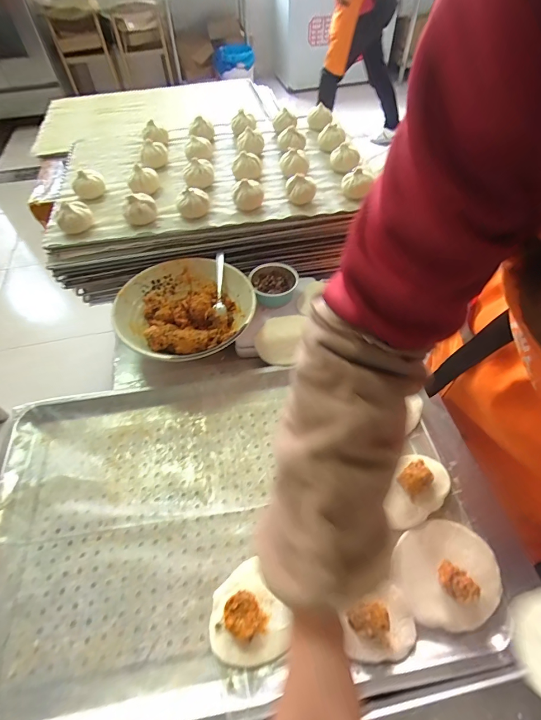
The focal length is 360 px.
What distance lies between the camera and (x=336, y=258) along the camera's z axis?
708 millimetres

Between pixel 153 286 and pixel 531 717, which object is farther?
pixel 153 286

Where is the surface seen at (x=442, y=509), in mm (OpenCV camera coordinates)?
(210, 182, 441)

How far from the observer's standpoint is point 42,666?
36.6 centimetres

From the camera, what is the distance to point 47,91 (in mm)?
2004

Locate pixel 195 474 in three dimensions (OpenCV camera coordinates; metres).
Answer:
(-0.101, 0.154, 0.489)

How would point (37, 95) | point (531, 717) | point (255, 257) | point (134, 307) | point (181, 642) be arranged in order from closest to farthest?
point (531, 717), point (181, 642), point (134, 307), point (255, 257), point (37, 95)

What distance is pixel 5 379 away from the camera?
54.81 inches

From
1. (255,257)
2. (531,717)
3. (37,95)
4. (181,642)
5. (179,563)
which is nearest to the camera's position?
(531,717)

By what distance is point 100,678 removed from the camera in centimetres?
36.0

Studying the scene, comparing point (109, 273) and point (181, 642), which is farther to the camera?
point (109, 273)

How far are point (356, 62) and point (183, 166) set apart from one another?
7.110 ft

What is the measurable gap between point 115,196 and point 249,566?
2.093 feet

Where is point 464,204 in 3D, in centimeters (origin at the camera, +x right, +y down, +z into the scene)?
(10.3, -8.3, 19.3)

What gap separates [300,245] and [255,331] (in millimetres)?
205

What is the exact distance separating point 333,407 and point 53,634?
392 mm

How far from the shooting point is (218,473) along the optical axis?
489 millimetres

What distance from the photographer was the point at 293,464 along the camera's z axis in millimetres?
264

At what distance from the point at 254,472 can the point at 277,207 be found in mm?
444

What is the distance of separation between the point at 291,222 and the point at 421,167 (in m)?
0.464

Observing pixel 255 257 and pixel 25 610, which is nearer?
pixel 25 610

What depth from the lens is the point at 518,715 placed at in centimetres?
30.8

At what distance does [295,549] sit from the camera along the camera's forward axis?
0.240 m
